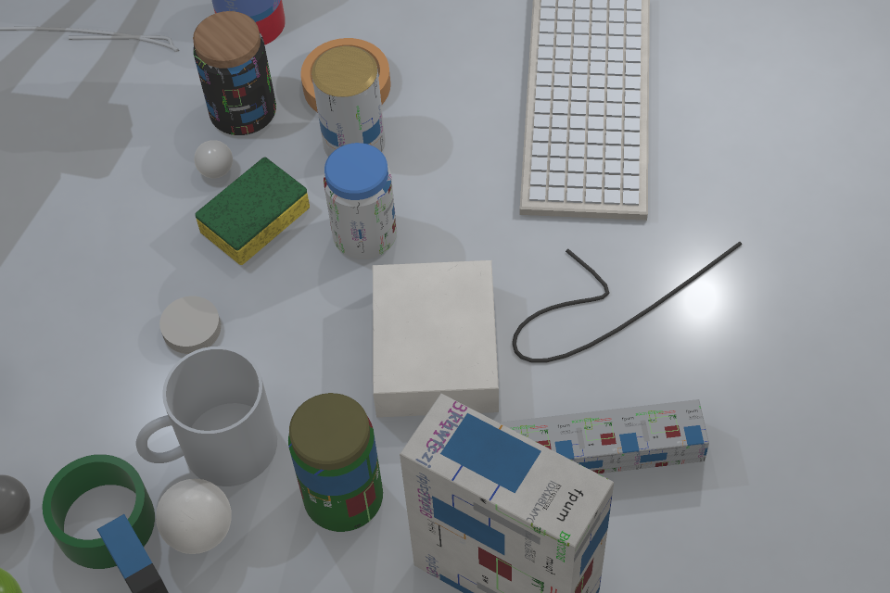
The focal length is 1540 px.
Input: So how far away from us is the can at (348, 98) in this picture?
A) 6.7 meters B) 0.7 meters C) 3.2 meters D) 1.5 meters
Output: D
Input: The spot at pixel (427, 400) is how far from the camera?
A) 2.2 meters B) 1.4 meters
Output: B
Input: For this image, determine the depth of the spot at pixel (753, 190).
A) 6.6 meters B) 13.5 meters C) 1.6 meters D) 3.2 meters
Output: C
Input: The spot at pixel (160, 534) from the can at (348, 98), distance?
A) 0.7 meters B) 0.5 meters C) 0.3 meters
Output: B
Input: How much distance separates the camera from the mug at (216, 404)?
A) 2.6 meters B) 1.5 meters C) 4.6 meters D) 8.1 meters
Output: B
